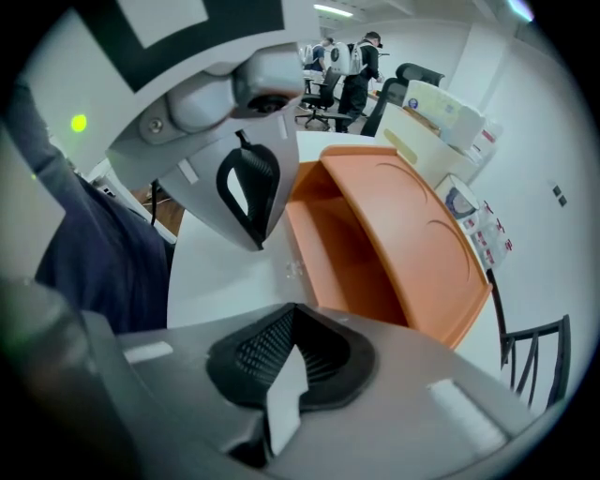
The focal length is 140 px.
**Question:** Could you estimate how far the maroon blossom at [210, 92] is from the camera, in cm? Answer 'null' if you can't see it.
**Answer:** null

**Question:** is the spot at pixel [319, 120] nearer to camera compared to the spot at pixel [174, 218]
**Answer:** nope

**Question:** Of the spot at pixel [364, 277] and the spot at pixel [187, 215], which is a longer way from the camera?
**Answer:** the spot at pixel [187, 215]

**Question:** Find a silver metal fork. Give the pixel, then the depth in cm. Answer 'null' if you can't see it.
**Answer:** null

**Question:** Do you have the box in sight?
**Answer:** yep

